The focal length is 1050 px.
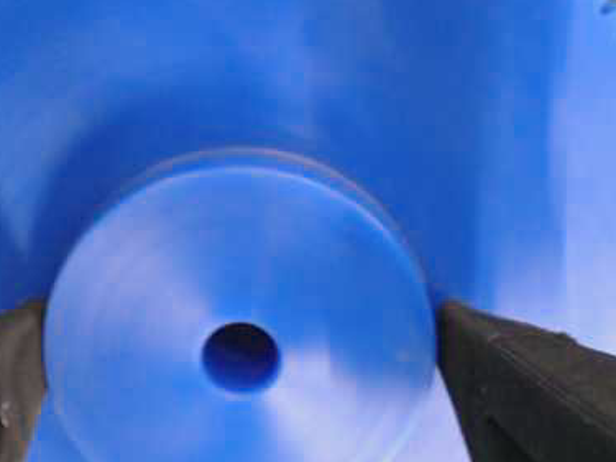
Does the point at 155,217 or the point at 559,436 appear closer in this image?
the point at 559,436

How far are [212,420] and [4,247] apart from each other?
4.6 cm

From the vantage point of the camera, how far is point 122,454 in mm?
174

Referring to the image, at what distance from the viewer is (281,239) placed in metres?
0.168

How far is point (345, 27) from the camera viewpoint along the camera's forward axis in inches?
6.60

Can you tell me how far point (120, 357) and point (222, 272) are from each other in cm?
2.2

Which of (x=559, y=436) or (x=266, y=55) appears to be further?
(x=266, y=55)

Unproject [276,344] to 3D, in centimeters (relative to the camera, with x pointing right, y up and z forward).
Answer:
(-0.5, -1.9, 17.2)

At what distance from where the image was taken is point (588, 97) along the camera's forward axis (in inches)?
6.80

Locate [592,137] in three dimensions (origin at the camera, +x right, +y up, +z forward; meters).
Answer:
(0.047, 0.015, 0.175)

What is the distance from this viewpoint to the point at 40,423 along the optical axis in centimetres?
18.0

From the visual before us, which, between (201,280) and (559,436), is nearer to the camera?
(559,436)

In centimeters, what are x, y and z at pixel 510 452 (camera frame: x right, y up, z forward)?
(2.7, -3.0, 14.0)

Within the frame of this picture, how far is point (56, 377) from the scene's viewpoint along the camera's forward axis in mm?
170

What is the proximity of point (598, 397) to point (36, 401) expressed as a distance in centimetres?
8.1

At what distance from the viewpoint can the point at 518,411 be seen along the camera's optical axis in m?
0.129

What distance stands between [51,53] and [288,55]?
1.48 inches

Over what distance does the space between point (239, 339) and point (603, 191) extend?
6.7 centimetres

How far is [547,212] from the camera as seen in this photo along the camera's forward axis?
0.178 metres

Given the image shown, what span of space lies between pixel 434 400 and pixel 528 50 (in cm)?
6.1

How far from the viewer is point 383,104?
0.562ft
